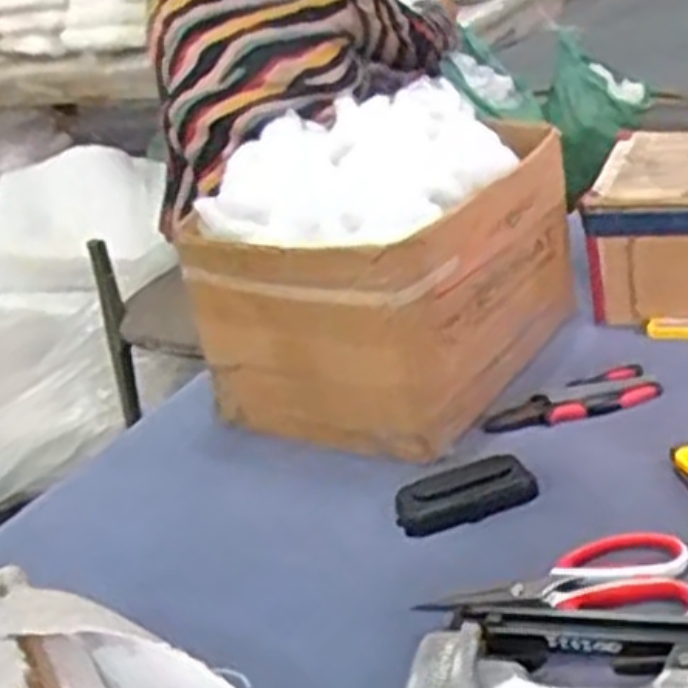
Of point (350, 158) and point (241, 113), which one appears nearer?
point (350, 158)

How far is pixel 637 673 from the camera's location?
0.643 metres

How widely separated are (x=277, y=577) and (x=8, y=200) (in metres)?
2.224

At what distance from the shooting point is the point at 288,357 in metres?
0.949

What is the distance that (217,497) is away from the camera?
37.38 inches

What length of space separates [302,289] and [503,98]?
1711 millimetres

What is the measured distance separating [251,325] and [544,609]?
37.4 centimetres

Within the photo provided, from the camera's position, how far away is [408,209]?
0.901 meters

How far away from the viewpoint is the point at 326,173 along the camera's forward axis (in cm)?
97.7

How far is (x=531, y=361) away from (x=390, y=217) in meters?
0.219

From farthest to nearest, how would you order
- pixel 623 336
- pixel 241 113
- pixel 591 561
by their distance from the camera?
pixel 241 113 → pixel 623 336 → pixel 591 561

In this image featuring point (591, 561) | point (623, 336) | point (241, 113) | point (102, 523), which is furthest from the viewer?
point (241, 113)

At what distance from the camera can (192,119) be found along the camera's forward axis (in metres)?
2.076

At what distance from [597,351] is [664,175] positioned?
0.640 ft

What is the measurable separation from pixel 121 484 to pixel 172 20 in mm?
1226

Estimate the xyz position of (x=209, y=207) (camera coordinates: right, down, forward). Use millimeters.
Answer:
(-113, -115, 961)

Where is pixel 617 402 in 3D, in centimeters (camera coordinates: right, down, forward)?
(23.8, 5.1, 94.4)

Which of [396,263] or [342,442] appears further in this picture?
[342,442]

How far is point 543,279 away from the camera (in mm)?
1023

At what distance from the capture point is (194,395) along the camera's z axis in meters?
1.120

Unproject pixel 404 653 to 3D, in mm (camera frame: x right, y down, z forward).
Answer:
(39, 202, 717)

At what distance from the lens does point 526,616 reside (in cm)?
70.6

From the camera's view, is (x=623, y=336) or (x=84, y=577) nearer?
(x=84, y=577)
